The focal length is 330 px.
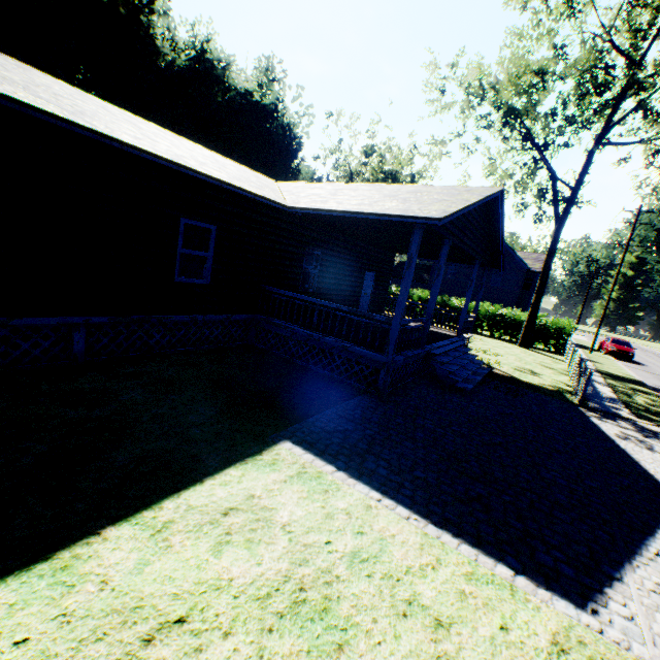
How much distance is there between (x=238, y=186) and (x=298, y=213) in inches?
92.5

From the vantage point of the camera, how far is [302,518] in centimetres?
405

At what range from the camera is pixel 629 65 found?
1759 centimetres

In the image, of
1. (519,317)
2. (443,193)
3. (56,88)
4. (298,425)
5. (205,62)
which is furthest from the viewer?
(205,62)

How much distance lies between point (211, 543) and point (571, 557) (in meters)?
4.47

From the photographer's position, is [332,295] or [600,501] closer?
[600,501]

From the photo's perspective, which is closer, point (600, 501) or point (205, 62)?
point (600, 501)

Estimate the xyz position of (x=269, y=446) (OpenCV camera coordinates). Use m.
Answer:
(-1.00, 1.92, 5.46)

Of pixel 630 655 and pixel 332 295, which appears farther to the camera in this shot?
pixel 332 295

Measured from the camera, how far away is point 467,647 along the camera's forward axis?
2936 millimetres

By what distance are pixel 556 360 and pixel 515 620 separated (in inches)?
848

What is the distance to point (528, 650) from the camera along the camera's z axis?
3.01 metres

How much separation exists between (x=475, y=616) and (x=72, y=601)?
3624 millimetres

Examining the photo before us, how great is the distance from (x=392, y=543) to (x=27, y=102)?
7.58m

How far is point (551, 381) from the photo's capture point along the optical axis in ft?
47.7

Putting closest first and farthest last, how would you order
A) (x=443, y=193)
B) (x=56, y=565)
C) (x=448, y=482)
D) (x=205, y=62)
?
(x=56, y=565) → (x=448, y=482) → (x=443, y=193) → (x=205, y=62)

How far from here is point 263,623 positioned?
9.23ft

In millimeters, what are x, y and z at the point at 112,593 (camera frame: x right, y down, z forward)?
(-1857, 2253, 2822)

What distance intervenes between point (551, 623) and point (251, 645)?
2.95 meters

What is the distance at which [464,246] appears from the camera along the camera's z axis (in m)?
11.4

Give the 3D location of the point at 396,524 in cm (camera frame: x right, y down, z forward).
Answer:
(86, 250, 425)

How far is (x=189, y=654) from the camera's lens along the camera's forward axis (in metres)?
2.51

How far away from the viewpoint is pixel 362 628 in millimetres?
2922
